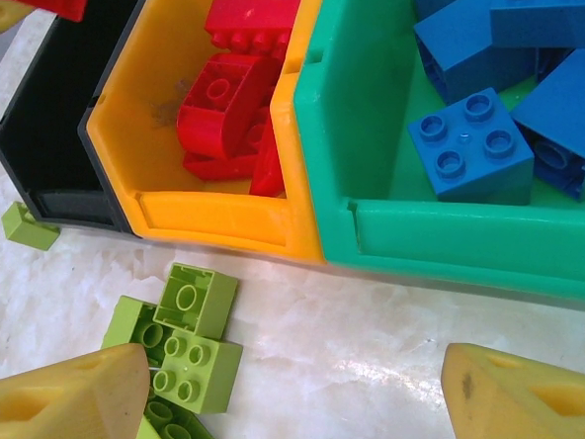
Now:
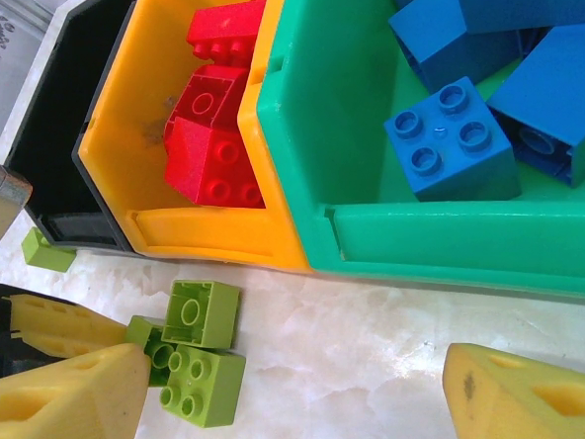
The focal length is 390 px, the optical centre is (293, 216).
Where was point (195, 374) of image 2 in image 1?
[193, 359]
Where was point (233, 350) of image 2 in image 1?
[228, 338]
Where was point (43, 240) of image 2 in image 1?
[28, 216]
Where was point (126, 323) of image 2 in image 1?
[114, 304]
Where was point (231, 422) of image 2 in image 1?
[225, 409]
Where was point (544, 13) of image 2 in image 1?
[570, 35]
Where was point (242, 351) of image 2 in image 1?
[239, 339]
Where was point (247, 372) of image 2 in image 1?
[244, 360]
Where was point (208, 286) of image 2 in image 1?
[209, 274]
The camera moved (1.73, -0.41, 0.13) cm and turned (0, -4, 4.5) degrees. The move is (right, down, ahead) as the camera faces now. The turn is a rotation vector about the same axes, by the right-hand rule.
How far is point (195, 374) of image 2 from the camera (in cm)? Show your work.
Same point in image 1: (193, 359)
Lens distortion: small
Corrected for the turn = (193, 359) rotated by (0, 4, -4.5) degrees = (233, 363)
Disparity in x = 233 - 195 = 38 px
Pixels from centre = 233 - 293 = -60 px
Depth = (focal length * move right - pixels from centre * move ahead) / disparity = (390 * 1.73 - (-60) * 0.13) / 38 = (674.7 - (-7.8)) / 38 = 682.5 / 38 = 18.0 cm
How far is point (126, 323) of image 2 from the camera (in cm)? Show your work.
Same point in image 1: (114, 304)
Lens distortion: small
Corrected for the turn = (114, 304) rotated by (0, 4, -4.5) degrees = (153, 314)
Disparity in x = 153 - 126 = 27 px
Pixels from centre = 153 - 293 = -140 px
Depth = (focal length * move right - pixels from centre * move ahead) / disparity = (390 * 1.73 - (-140) * 0.13) / 27 = (674.7 - (-18.2)) / 27 = 692.9 / 27 = 25.7 cm
